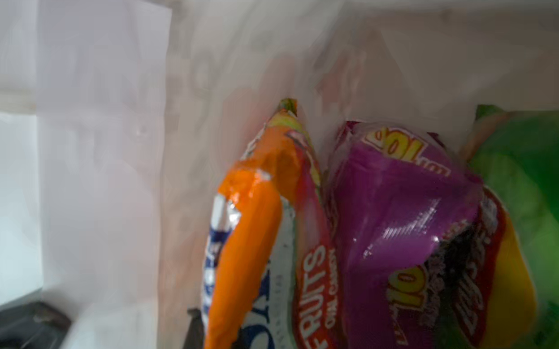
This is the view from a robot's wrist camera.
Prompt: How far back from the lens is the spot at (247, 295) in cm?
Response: About 7.2 cm from the camera.

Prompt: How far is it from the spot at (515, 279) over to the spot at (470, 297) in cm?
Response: Roughly 2.1 cm in a straight line.

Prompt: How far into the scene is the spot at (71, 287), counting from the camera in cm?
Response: It's roughly 8.7 cm from the lens.

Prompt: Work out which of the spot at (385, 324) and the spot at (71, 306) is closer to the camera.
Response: The spot at (71, 306) is closer.

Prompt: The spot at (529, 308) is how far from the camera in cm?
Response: The camera is 14.5 cm from the spot at (529, 308).

